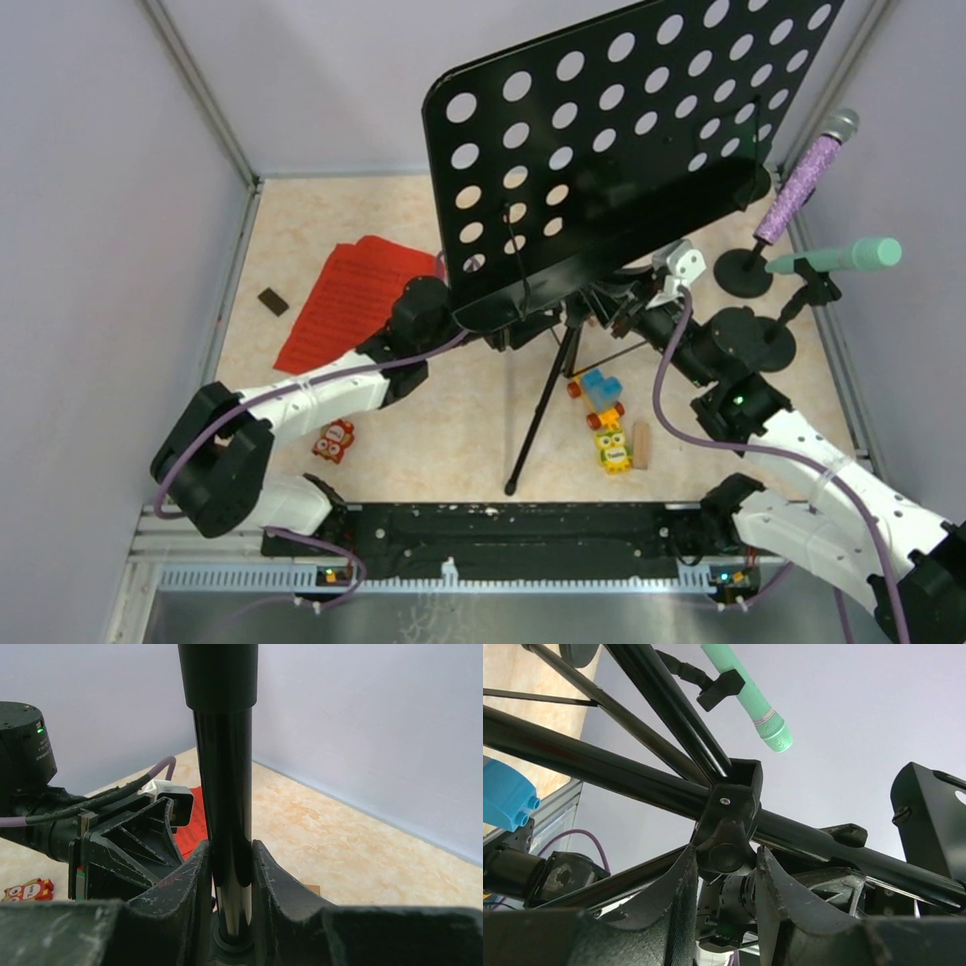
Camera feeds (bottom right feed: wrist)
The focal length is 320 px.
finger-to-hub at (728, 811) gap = 19 mm
